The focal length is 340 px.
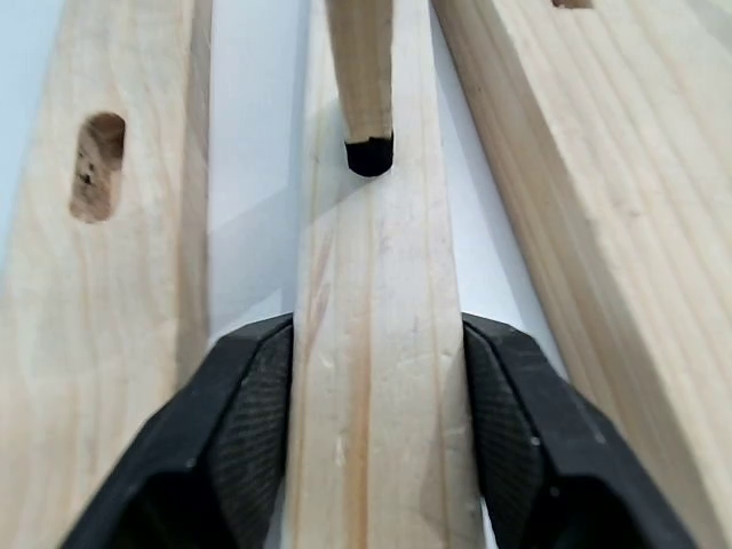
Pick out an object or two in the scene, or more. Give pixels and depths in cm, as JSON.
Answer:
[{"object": "slat", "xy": [373, 263], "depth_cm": 8.8}, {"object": "leg", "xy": [360, 57], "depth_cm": 6.5}, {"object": "matt black cap", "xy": [368, 154], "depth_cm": 9.0}]

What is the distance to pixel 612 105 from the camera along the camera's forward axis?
10.6 cm

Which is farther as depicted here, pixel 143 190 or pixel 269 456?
pixel 143 190

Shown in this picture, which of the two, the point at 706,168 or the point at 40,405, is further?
the point at 706,168

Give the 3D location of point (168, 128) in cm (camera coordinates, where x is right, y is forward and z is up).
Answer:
(-6.1, 10.3, 5.0)

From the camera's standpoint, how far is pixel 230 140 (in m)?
0.124

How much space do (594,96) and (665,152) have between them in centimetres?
2.7

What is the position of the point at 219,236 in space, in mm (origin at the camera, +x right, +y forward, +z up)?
(-50, 112, 20)

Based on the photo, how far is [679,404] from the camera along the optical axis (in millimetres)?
77

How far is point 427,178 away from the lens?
95mm

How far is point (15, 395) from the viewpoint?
7.8 cm

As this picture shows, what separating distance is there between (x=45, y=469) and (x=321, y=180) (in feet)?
0.306

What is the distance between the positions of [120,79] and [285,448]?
0.122m

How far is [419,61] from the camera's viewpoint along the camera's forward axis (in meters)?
0.107

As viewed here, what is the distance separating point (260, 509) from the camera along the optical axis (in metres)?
0.068

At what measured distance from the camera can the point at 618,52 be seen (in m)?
0.115

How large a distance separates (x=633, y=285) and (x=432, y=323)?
0.169 feet
